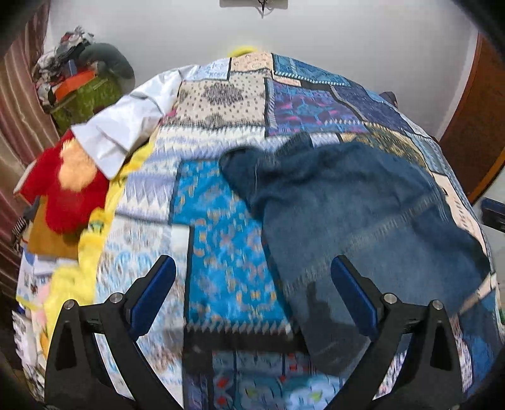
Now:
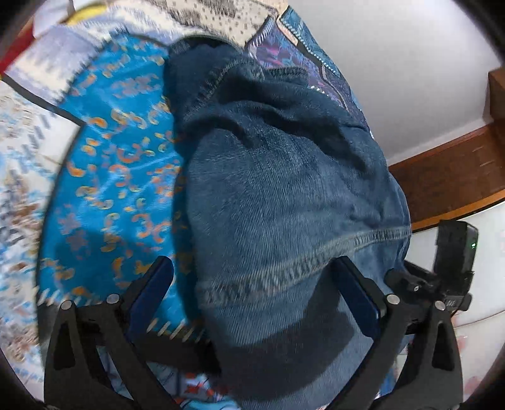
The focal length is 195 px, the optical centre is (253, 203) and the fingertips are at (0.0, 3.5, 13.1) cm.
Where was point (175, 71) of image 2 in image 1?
[230, 175]
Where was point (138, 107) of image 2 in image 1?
[221, 203]
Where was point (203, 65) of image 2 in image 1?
[243, 168]
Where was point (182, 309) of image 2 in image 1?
[282, 312]
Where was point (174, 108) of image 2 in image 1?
[242, 195]
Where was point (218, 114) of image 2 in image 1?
[265, 195]
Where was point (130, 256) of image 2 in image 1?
[246, 289]
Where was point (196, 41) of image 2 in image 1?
[231, 153]
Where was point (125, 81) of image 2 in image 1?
[204, 193]
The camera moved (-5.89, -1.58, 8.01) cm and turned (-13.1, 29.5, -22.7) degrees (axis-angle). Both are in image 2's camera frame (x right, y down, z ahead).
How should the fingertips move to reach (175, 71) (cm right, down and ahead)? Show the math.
Same point in image 1: (230, 175)
Lens distortion: too large to triangulate
Depth ~ 12.5 cm
Right of the camera ~ -6.5 cm
Down from the camera ~ -11.0 cm
Offset = (right, down, depth) - fingertips = (-6.5, -11.0, 12.5) - (0.0, 3.5, 13.1) = (-6.5, -14.5, -0.6) cm
Would the fingertips close on that exact spot? no
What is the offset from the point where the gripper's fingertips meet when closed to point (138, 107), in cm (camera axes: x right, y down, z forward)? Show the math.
Same point in image 1: (221, 203)
Lens distortion: too large to triangulate
Depth ~ 12.6 cm
Right of the camera ~ -9.5 cm
Down from the camera ~ -8.0 cm
Offset = (right, down, depth) - fingertips = (-9.5, -8.0, 12.6) - (0.0, 3.5, 13.1) = (-9.5, -11.5, -0.5) cm
Would the fingertips close on that exact spot? no
